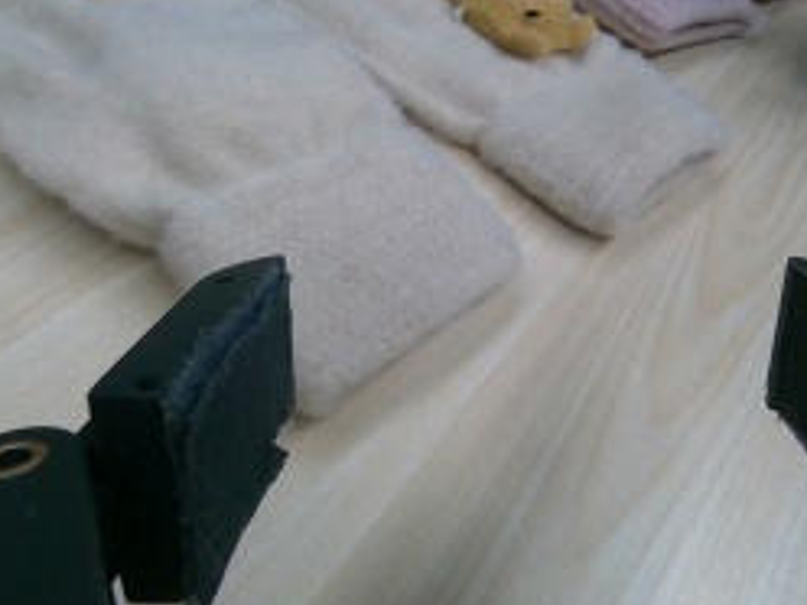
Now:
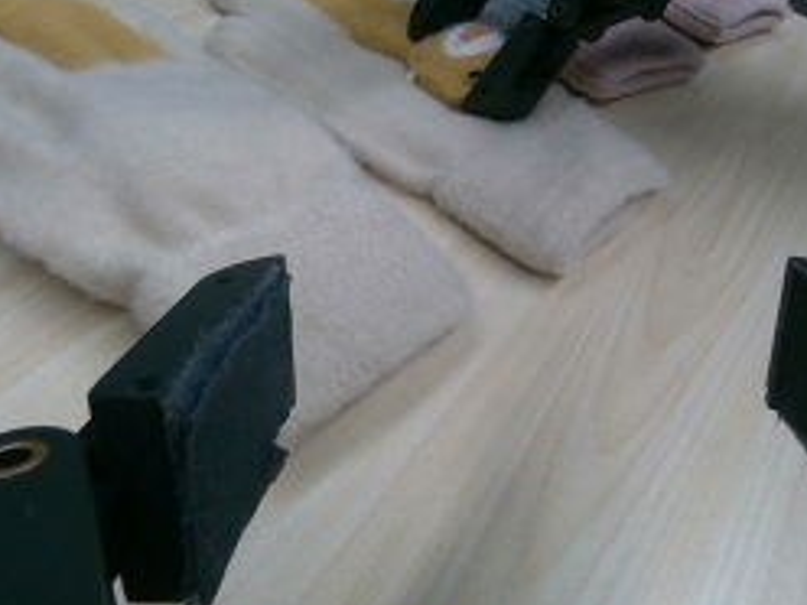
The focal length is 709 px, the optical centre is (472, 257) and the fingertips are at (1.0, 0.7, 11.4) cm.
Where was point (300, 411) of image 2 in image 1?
[339, 370]
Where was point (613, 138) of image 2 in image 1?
[668, 93]
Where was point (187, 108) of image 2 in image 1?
[218, 41]
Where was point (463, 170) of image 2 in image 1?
[512, 120]
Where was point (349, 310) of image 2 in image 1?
[392, 262]
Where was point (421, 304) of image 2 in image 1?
[468, 258]
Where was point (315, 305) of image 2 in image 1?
[355, 255]
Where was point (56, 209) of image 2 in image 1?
[79, 143]
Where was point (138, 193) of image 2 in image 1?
[167, 128]
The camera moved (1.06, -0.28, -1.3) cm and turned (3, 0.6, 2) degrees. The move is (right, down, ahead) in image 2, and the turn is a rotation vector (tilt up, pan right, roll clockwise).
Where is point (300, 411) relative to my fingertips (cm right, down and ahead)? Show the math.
In image 1: (339, 370)
Lens distortion: small
Without the rotation = (339, 370) rotated by (-3, -0.6, -2) degrees = (335, 413)
Disparity in x = 335 - 300 = 35 px
Pixels from centre = 335 - 472 = -137 px
Depth = (focal length * move right - pixels from centre * move ahead) / disparity = (709 * 1.06 - (-137) * (-1.3)) / 35 = (751.54 - 178.1) / 35 = 573.44 / 35 = 16.4 cm
Right of the camera = (x - centre x) * depth / focal length = (300 - 472) * 16.4 / 709 = -4.0 cm
Down from the camera = (y - centre y) * depth / focal length = (411 - 257) * 16.4 / 709 = 3.6 cm
From the fingertips = (right, down, depth) - fingertips = (-4.0, 3.6, 16.4) - (1.0, 0.7, 11.4) = (-5.0, 2.9, 5.0) cm
If I closed now, would that point be between the fingertips? no
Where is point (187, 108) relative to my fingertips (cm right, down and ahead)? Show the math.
In image 1: (218, 41)
Lens distortion: small
Without the rotation = (218, 41) rotated by (-3, -0.6, -2) degrees = (207, 89)
Disparity in x = 207 - 187 = 20 px
Pixels from centre = 207 - 472 = -265 px
Depth = (focal length * move right - pixels from centre * move ahead) / disparity = (709 * 1.06 - (-265) * (-1.3)) / 20 = (751.54 - 344.5) / 20 = 407.04 / 20 = 20.4 cm
Right of the camera = (x - centre x) * depth / focal length = (187 - 472) * 20.4 / 709 = -8.2 cm
Down from the camera = (y - centre y) * depth / focal length = (108 - 257) * 20.4 / 709 = -4.3 cm
From the fingertips = (right, down, depth) - fingertips = (-8.2, -4.3, 20.4) - (1.0, 0.7, 11.4) = (-9.2, -5.0, 9.0) cm
If I closed now, would that point be between the fingertips? no
